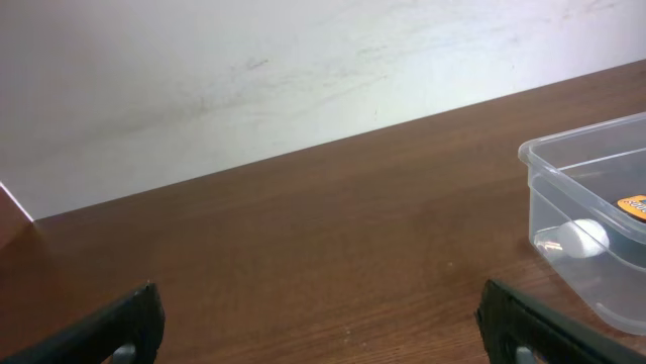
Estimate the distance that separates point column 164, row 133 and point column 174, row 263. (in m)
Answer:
It's about 0.267 m.
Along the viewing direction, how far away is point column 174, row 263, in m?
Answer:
It's about 0.421 m away.
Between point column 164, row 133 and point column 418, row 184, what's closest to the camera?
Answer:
Point column 418, row 184, it seems.
